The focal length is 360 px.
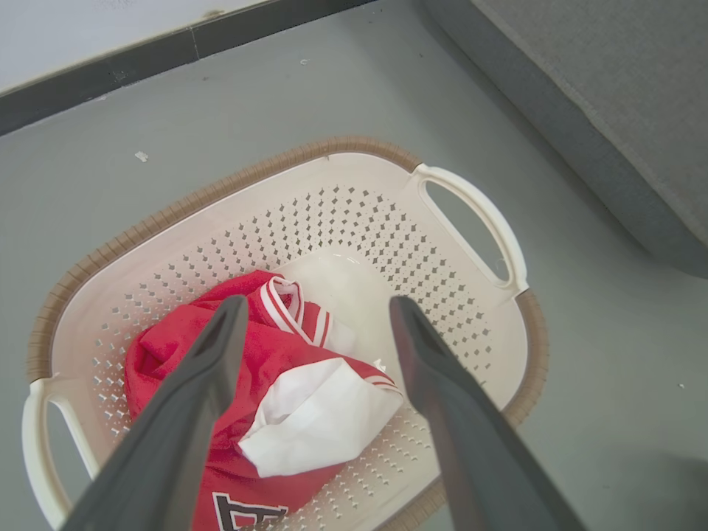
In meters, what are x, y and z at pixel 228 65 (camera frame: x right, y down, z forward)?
(-0.171, -0.272, 0.474)

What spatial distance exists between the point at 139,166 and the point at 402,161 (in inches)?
12.60

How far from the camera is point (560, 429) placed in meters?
0.38

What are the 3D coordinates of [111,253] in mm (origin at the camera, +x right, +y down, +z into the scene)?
(-150, -7, 213)

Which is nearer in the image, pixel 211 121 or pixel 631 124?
pixel 631 124

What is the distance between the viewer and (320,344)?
1.079 feet

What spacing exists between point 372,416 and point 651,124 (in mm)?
345

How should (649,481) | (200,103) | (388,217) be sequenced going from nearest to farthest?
(388,217) → (649,481) → (200,103)

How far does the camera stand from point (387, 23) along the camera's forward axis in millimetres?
546

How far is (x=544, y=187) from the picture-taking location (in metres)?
0.48

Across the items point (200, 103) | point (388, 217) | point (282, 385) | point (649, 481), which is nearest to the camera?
point (282, 385)

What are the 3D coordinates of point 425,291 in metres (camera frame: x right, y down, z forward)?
(0.063, 0.024, 0.332)

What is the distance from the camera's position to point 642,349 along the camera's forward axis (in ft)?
1.40

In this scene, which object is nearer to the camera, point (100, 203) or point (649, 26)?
point (649, 26)

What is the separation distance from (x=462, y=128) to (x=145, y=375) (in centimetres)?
46.5

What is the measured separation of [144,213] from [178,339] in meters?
0.21

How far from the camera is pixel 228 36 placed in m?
0.47

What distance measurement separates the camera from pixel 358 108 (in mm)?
481

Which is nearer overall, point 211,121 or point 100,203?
point 100,203

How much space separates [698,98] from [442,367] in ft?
1.17

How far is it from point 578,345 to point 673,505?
17.6cm

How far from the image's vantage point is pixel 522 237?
0.45 m

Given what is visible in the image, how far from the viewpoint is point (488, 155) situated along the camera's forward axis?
0.49m
